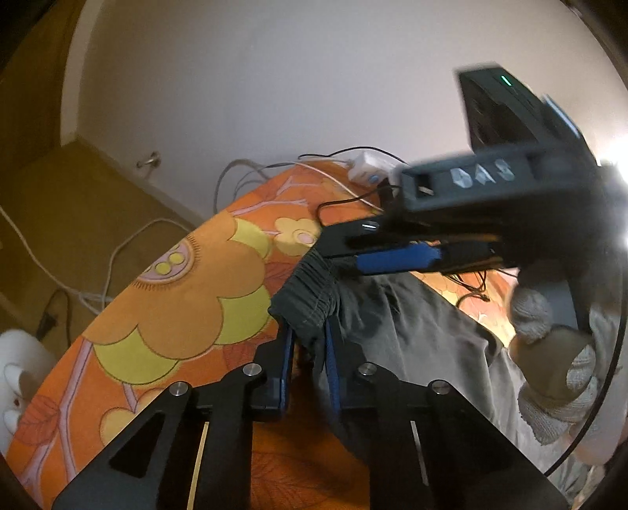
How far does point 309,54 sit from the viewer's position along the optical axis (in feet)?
0.996

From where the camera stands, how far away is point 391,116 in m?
0.339

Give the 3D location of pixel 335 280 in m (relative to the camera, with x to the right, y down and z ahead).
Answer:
(0.018, 0.016, 0.162)

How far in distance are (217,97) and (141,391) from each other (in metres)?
0.521

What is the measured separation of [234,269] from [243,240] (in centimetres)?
3.1

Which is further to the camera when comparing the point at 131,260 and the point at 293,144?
the point at 131,260

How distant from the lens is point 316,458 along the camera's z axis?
0.298 feet

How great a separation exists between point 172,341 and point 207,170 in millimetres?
515

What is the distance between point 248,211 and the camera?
0.210 metres

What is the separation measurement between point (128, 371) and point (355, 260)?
0.154m

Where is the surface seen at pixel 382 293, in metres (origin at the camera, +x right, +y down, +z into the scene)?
(0.055, 0.027, 0.173)

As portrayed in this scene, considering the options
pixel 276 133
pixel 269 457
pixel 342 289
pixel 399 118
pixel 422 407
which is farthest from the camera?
pixel 276 133

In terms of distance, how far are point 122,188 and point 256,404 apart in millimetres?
923

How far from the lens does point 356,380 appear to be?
0.074 meters

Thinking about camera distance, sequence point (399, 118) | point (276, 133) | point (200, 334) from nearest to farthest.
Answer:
point (200, 334), point (399, 118), point (276, 133)

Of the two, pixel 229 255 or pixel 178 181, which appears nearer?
pixel 229 255

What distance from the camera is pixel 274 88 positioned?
36.0 centimetres

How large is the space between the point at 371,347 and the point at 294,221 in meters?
0.136

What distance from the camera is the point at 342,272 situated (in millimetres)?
167

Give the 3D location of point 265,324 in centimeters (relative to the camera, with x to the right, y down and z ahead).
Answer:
(-2.7, 4.2, 14.2)

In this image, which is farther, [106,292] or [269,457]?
[106,292]

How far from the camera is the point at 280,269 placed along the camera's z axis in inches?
7.00

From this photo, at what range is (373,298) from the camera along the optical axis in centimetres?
16.7
